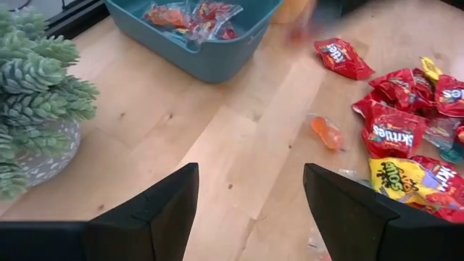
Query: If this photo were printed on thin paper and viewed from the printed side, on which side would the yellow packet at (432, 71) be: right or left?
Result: Right.
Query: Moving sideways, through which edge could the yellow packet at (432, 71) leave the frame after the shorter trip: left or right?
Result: Right.
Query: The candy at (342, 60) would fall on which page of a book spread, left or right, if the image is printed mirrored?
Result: Left.
